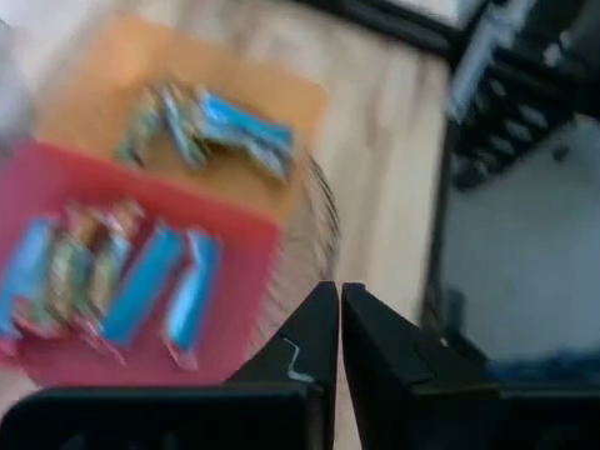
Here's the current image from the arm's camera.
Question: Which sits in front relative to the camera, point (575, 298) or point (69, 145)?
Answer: Point (69, 145)

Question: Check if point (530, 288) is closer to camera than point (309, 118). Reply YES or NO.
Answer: NO

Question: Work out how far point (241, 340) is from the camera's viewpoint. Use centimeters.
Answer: 39.0 cm

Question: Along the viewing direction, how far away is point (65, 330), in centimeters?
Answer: 35.9 cm

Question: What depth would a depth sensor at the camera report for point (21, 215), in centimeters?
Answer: 39.0 cm

